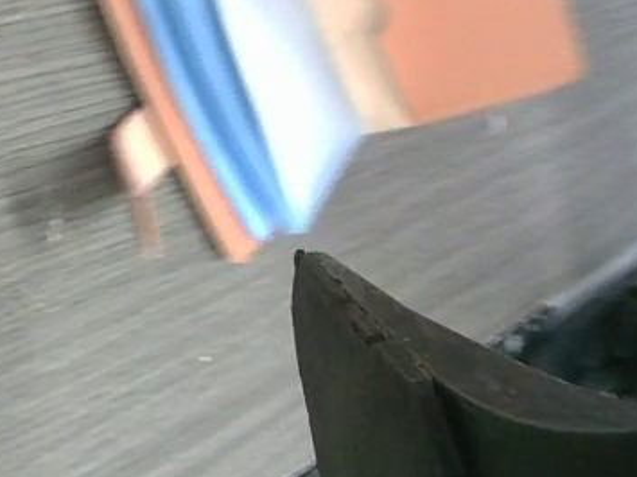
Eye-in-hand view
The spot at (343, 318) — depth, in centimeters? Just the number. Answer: 12.2
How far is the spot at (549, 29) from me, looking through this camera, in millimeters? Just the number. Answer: 266
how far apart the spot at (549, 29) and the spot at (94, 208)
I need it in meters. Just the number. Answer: 0.157
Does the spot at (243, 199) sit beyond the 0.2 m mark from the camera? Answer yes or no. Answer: Yes
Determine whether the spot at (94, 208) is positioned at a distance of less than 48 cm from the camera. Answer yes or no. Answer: Yes
